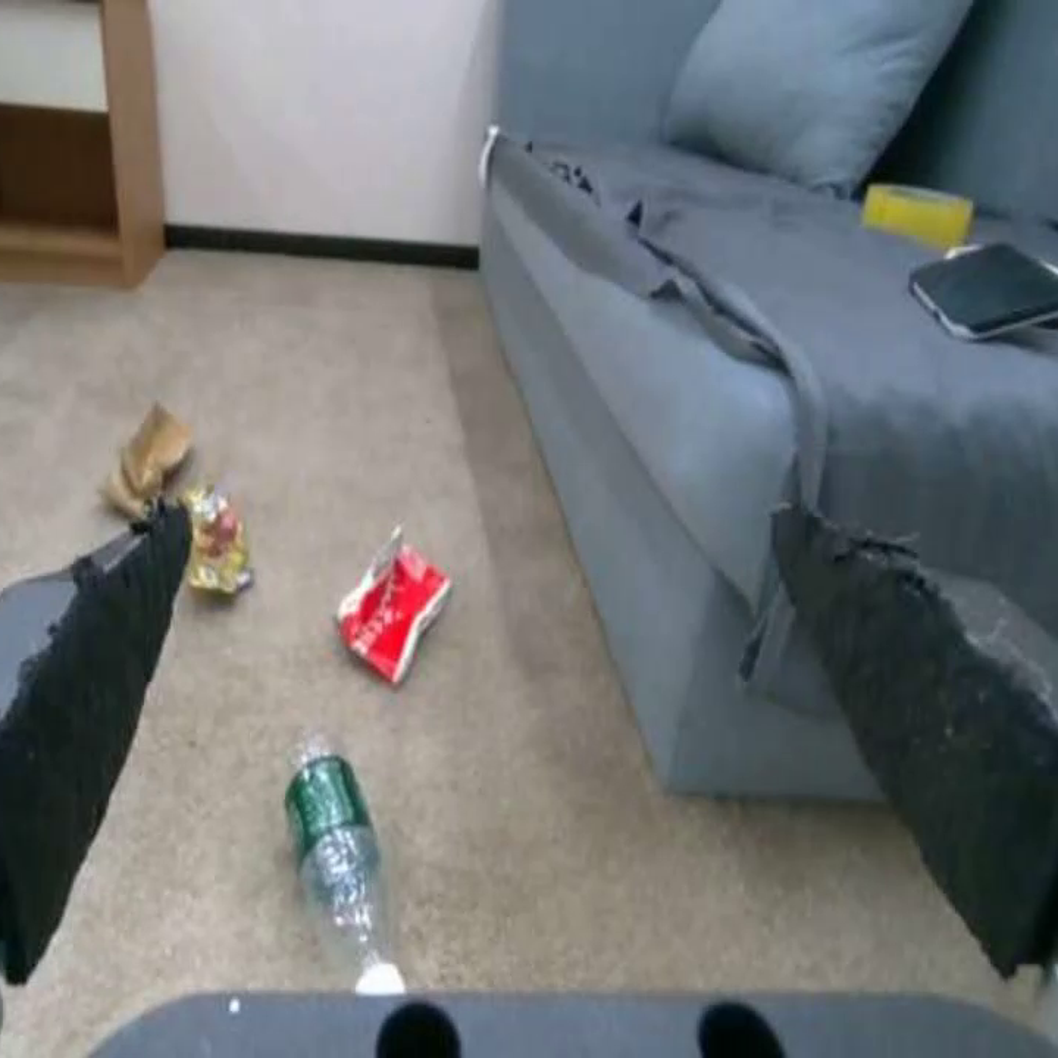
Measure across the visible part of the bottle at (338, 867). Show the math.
Actual span ≈ 5.9 cm
Endpoints: (300, 875), (381, 859)
Span in the image = √((381 - 300)² + (875 - 859)²) = 83 px
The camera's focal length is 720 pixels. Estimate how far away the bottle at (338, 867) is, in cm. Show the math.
Depth = focal length × actual span / span in the image = 720 × 5.9 / 83 = 51.2 cm
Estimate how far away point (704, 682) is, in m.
0.589
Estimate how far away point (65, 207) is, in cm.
179.7
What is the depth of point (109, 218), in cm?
177.2
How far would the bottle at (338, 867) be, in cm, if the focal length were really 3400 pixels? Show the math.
Depth = focal length × actual span / span in the image = 3400 × 5.9 / 83 = 241.7 cm
